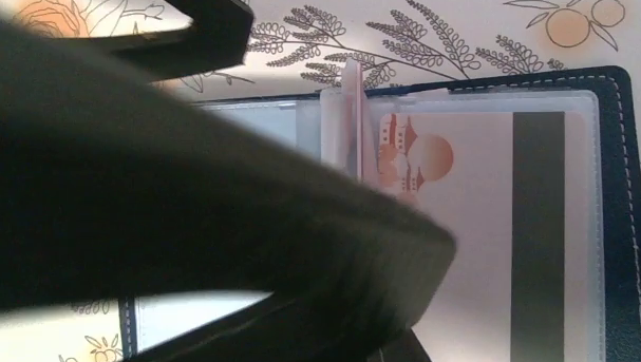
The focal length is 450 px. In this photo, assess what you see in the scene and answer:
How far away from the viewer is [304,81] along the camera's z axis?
142 mm

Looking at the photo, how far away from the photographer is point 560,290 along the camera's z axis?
11.7 cm

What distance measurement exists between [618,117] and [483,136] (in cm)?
3.6

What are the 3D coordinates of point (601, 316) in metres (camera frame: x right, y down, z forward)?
(0.074, 0.036, 0.114)

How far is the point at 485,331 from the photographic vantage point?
12.4cm

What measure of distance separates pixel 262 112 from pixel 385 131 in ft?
0.13

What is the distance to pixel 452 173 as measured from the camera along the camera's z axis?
12.7cm

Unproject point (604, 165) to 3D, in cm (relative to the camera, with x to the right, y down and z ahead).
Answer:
(7.6, -0.4, 11.4)

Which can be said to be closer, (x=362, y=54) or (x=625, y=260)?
(x=625, y=260)

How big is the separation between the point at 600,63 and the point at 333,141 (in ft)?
0.26

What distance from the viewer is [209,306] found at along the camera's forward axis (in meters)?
0.15

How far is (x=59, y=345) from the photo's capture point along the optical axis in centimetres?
17.3

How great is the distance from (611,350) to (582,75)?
7.4 centimetres

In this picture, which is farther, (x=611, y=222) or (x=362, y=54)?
(x=362, y=54)

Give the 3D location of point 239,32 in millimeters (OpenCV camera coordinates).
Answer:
(-21, -39, 118)

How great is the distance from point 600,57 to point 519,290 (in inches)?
2.65

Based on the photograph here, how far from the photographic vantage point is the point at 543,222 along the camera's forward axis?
119mm

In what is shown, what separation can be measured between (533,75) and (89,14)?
0.500 ft

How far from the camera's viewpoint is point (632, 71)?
0.11 metres

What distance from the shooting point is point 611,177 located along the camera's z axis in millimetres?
114
